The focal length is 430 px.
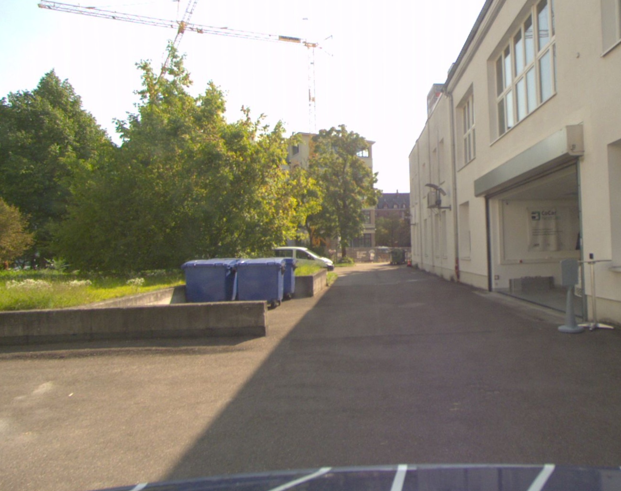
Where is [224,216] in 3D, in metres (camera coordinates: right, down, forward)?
(-3.04, -1.11, 18.10)

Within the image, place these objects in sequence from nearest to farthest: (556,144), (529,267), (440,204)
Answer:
1. (556,144)
2. (529,267)
3. (440,204)

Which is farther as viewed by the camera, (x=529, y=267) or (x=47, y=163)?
(x=47, y=163)

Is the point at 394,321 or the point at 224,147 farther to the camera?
the point at 224,147

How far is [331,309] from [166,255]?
6.76 meters

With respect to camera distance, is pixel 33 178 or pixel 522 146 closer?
pixel 522 146

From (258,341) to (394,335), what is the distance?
245cm

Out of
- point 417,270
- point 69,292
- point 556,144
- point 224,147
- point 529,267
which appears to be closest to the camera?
point 556,144

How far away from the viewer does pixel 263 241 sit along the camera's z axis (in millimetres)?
20079

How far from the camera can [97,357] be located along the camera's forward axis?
24.3ft

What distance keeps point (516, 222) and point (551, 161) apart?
19.9ft

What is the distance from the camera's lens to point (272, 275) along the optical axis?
39.5ft

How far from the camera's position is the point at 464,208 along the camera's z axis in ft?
57.4

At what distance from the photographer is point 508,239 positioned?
13.4 m

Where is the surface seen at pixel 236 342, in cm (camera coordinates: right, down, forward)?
(-107, 157, 749)

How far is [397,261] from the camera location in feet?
123

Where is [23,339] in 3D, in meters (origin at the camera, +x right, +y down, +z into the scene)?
(-4.27, 1.46, 7.90)

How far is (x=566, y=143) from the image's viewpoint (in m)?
7.37

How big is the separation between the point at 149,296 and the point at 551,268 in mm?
11868

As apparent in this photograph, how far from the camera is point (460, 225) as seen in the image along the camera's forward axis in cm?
1755

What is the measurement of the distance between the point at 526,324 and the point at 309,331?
15.0ft

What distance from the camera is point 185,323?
24.7 ft

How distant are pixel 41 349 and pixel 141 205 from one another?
863 centimetres
